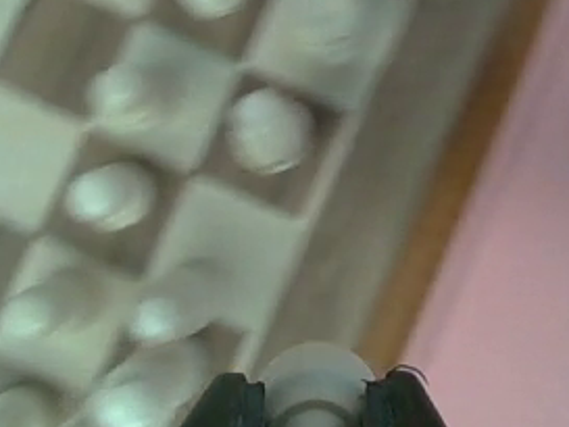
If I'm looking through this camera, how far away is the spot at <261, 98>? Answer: around 0.176 m
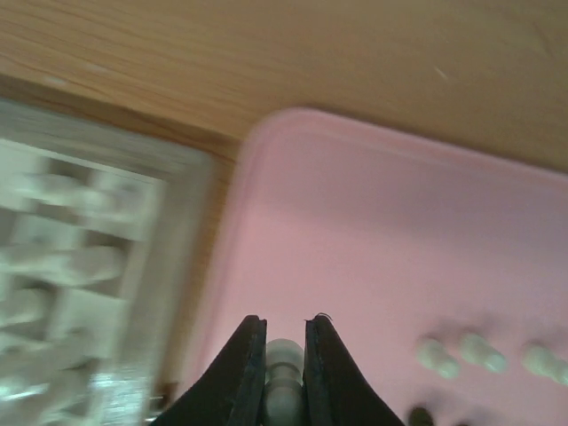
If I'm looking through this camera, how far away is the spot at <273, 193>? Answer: around 0.202 m
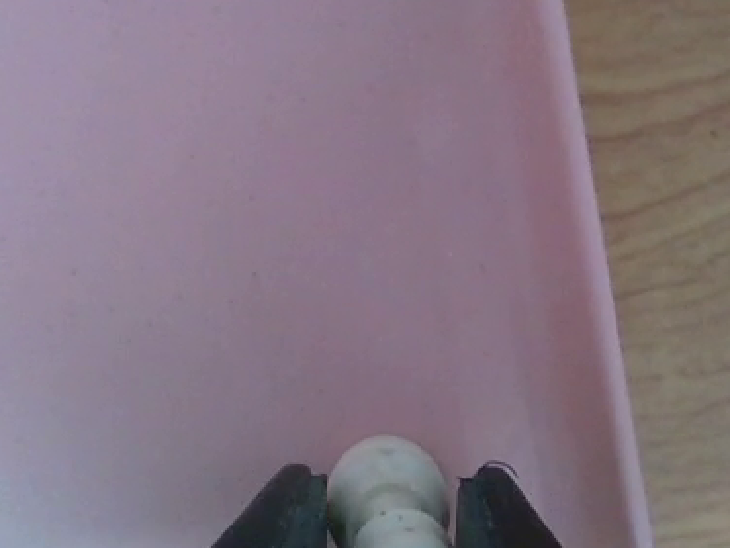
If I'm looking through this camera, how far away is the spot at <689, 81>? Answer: around 0.101 m
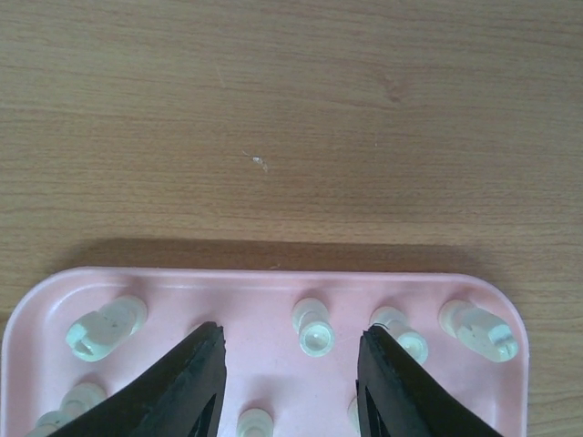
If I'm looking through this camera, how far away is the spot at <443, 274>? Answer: around 0.151 m
